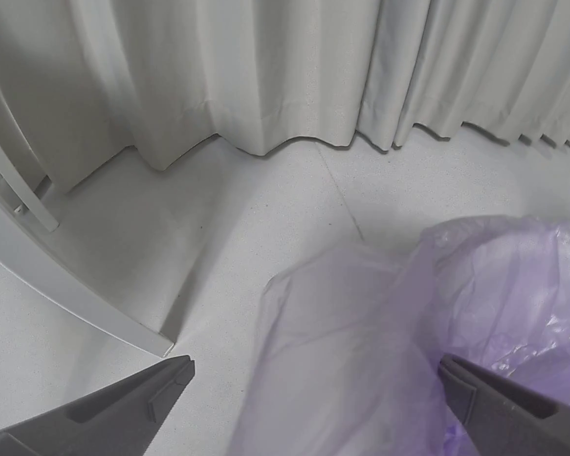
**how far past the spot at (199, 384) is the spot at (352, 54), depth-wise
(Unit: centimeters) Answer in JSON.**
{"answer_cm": 10}

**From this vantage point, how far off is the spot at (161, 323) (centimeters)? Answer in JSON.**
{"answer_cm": 32}

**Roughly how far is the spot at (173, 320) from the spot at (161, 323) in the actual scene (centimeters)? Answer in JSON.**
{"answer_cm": 2}

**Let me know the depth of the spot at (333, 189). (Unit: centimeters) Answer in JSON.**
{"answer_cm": 47}

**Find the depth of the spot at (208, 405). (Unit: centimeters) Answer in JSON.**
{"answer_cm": 26}

